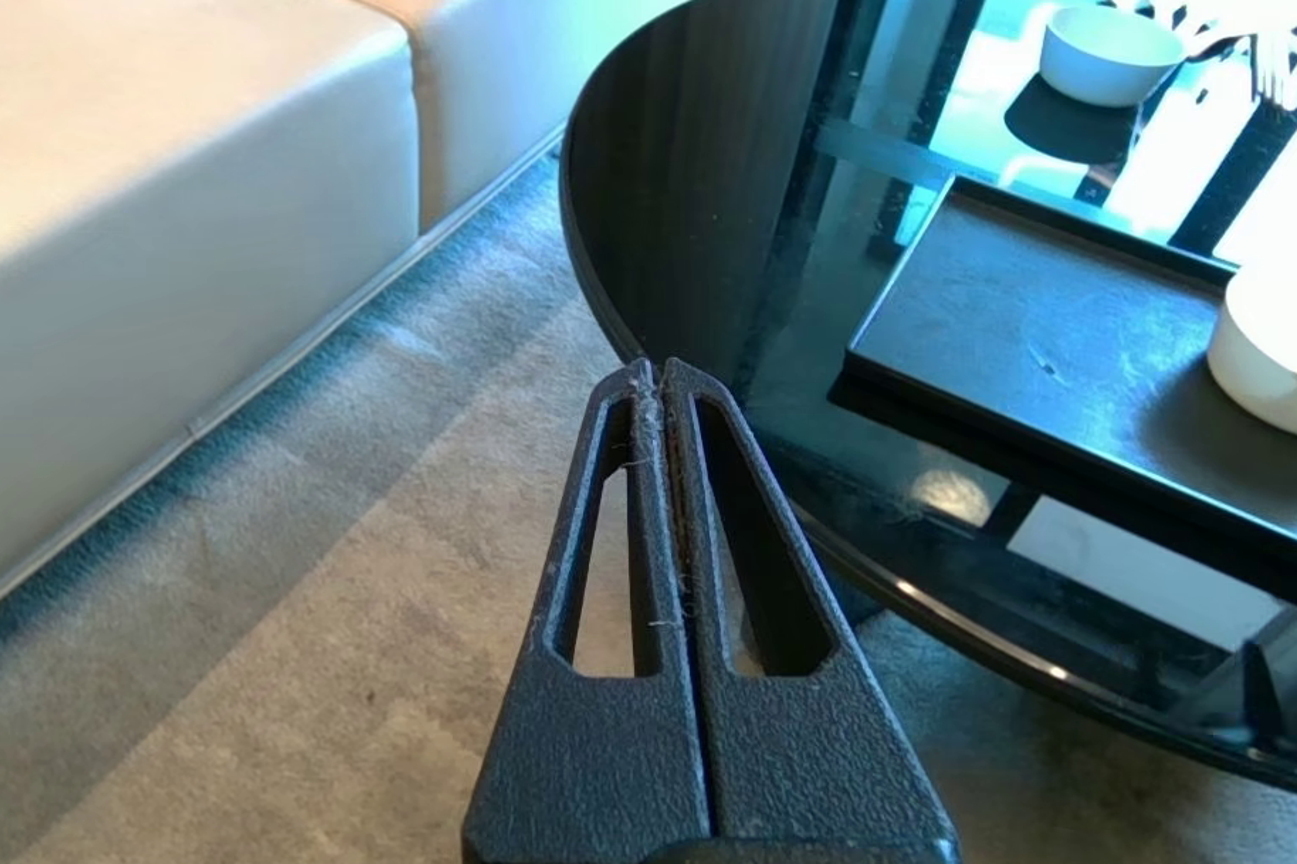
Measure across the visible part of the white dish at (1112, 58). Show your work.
Actual size ≈ 10.6 cm
Opposite edges: (1044, 43), (1170, 71)
Size in pixels = √((1170 − 1044)² + (71 − 43)²) = 129 px
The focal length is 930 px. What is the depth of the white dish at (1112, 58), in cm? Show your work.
Depth = focal length × actual size / size in pixels = 930 × 10.6 / 129 = 76.4 cm
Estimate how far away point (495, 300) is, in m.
1.31
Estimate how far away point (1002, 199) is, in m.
0.68
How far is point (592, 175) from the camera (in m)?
0.69
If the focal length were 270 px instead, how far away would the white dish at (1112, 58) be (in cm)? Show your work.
Depth = focal length × actual size / size in pixels = 270 × 10.6 / 129 = 22.2 cm
